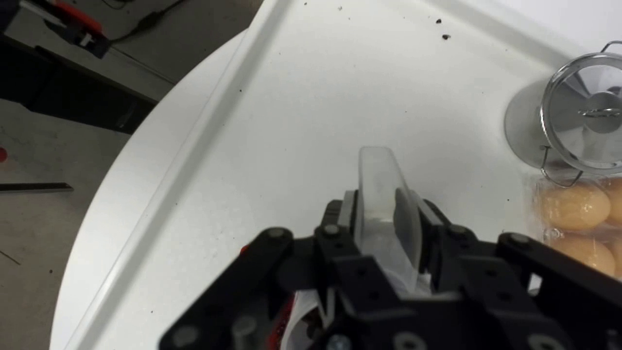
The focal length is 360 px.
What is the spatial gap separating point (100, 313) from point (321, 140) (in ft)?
0.96

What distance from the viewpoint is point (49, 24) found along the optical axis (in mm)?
344

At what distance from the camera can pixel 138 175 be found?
394mm

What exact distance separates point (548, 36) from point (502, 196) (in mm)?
167

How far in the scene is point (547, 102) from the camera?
0.30 metres

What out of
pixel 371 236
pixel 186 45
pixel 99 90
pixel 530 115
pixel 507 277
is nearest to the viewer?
pixel 507 277

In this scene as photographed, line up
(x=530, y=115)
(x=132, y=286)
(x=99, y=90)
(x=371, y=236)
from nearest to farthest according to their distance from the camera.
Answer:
(x=371, y=236)
(x=530, y=115)
(x=132, y=286)
(x=99, y=90)

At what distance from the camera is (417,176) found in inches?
14.52

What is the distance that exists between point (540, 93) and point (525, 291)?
0.33 meters

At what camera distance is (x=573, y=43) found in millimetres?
359

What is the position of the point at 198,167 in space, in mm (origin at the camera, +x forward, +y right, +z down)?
(381, -121, -8)

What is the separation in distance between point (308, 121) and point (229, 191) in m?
0.11

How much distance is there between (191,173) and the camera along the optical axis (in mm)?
378

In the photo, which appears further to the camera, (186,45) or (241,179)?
(186,45)

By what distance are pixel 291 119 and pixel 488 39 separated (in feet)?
0.72

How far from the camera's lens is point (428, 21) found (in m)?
0.37

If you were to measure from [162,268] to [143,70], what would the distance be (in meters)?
1.02

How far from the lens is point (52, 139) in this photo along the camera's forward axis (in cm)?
122.5

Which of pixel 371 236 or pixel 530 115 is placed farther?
pixel 530 115

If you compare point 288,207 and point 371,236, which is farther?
point 288,207

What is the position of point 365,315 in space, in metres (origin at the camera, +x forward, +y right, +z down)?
(0.082, 0.012, 0.032)

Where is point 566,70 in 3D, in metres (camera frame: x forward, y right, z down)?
(0.293, 0.210, -0.086)

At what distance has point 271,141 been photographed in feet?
1.25
